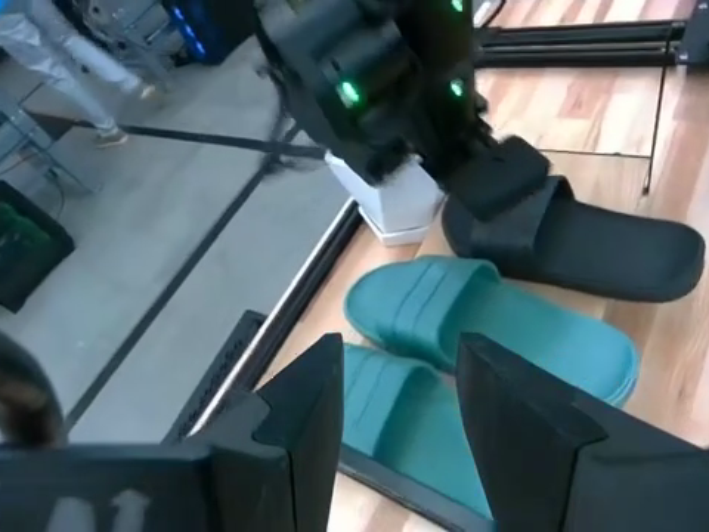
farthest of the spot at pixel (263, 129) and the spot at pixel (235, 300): spot at pixel (263, 129)
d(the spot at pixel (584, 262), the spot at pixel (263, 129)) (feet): 7.5
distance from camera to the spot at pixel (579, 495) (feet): 0.2
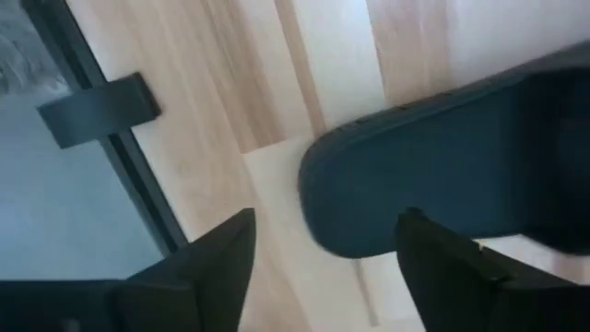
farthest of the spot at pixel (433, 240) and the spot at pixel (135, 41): spot at pixel (135, 41)
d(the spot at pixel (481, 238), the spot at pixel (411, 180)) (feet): 0.2
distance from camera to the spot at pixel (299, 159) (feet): 0.6
